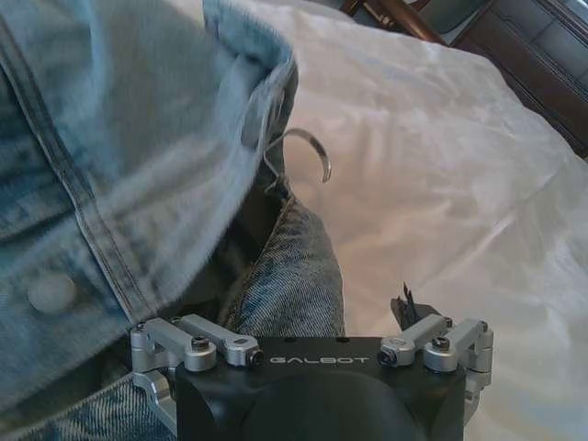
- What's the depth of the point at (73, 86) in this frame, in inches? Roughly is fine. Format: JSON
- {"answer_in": 7}
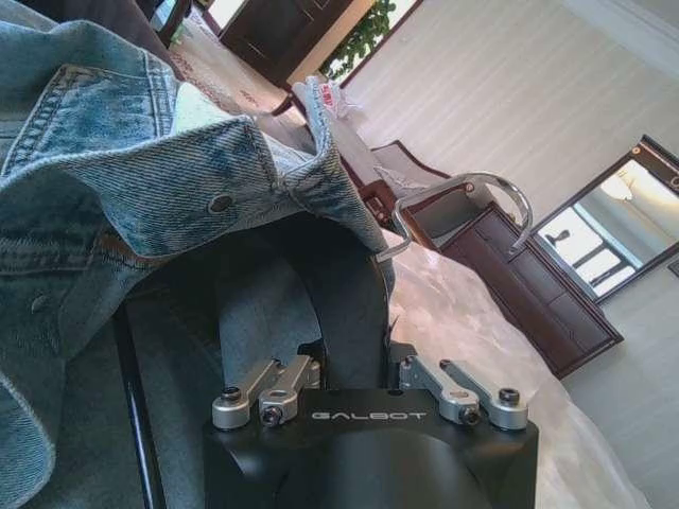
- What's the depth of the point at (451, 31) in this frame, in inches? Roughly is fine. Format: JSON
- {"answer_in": 148}
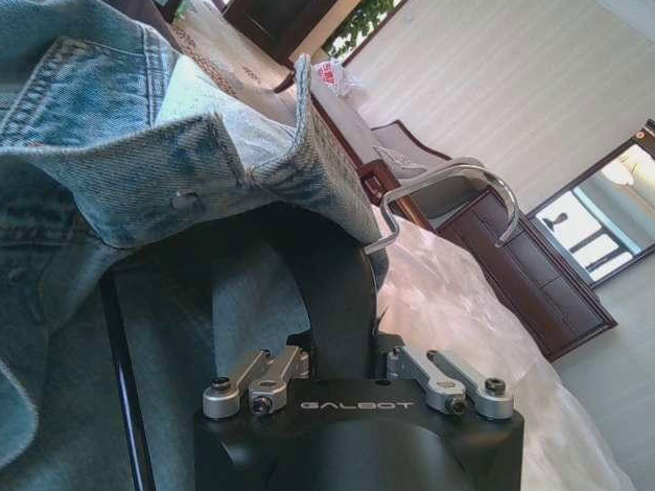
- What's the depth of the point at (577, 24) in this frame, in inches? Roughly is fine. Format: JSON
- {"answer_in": 124}
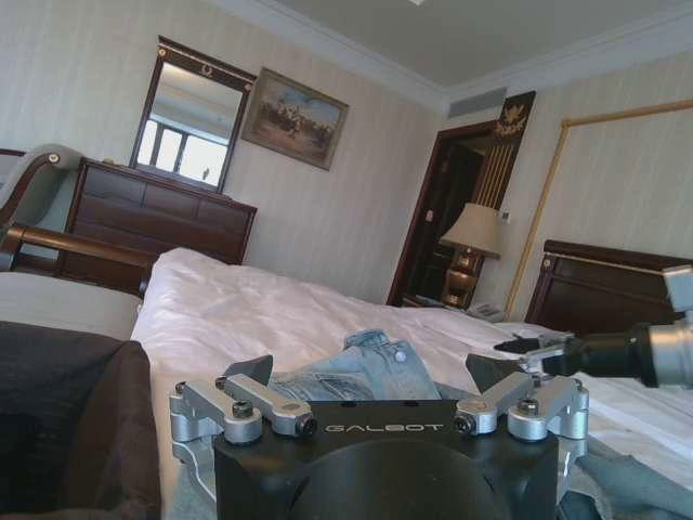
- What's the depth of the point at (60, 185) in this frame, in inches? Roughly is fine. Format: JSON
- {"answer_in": 116}
